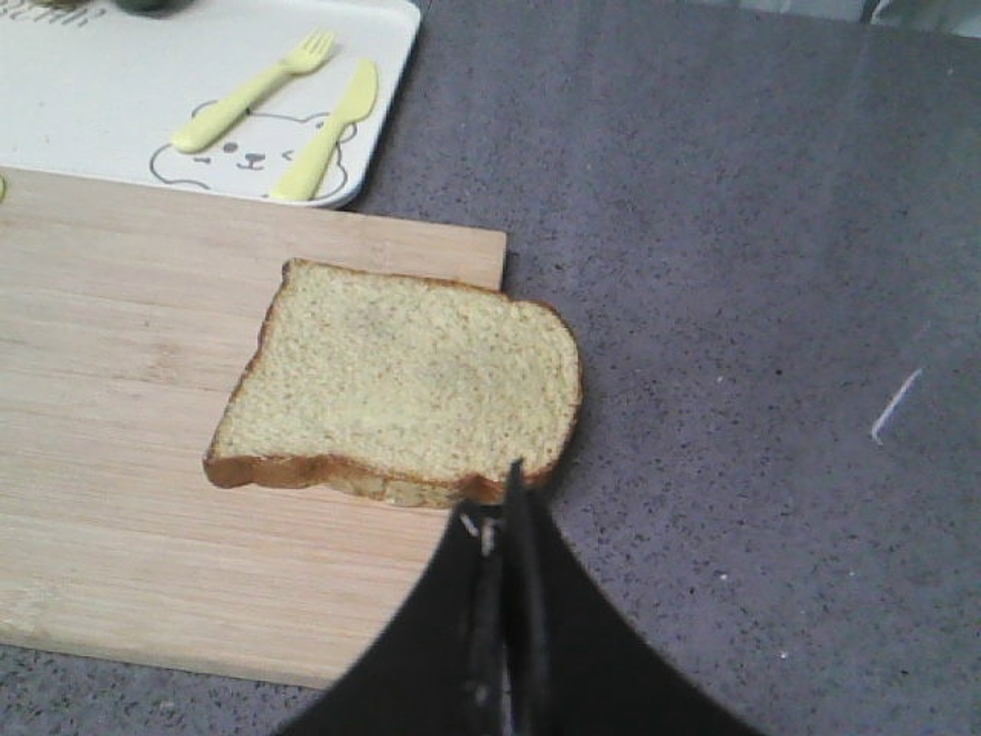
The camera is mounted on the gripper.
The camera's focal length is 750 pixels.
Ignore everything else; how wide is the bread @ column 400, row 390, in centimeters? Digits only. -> 13.9
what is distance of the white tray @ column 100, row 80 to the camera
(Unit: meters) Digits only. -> 0.502
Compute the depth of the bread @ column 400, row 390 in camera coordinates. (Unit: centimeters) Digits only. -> 31.5
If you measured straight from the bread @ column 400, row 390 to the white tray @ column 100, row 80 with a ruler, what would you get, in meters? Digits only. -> 0.347
